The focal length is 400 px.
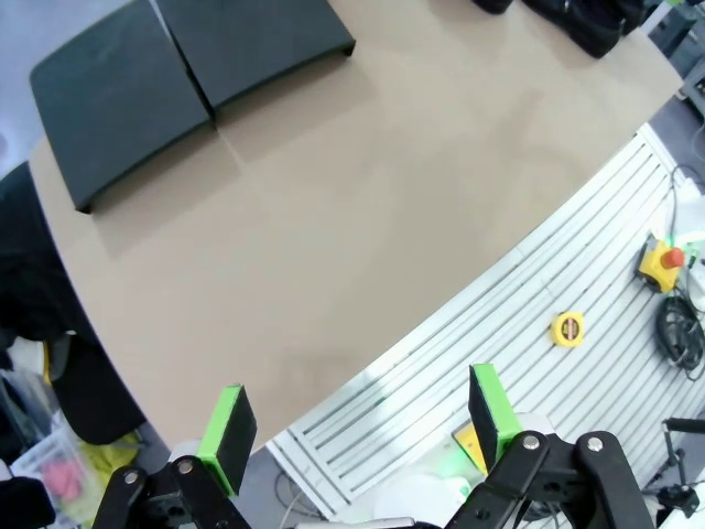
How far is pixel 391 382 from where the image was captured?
0.610 metres

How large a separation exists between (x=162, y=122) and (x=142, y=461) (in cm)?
128.9

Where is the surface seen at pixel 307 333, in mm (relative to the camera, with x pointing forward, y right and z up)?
(476, -57, -76)

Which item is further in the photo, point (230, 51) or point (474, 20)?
point (474, 20)

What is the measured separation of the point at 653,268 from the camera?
611 millimetres

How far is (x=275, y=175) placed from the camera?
509 mm

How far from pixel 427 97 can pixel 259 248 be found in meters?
0.326

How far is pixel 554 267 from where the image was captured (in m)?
0.658

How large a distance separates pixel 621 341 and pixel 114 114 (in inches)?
36.12

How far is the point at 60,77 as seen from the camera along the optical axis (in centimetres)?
40.4

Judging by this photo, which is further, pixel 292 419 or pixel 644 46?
pixel 644 46

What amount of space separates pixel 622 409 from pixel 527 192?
1.564 feet

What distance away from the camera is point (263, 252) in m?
0.490

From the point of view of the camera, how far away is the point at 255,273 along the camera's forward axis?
485mm

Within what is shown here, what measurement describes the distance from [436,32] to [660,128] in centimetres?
194.8

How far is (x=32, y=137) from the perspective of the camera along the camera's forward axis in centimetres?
138.6

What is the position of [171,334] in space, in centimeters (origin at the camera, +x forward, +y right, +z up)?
(46.3, -23.1, -8.0)

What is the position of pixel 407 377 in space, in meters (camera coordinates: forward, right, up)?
(0.613, 0.082, -0.168)

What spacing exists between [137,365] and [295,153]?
0.349 meters

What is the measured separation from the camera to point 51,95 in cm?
40.3

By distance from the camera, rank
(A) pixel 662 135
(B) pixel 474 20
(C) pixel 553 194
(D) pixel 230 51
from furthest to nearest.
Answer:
(A) pixel 662 135
(B) pixel 474 20
(C) pixel 553 194
(D) pixel 230 51

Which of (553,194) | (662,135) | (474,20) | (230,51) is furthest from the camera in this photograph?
(662,135)

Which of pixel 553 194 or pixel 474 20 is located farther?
pixel 474 20
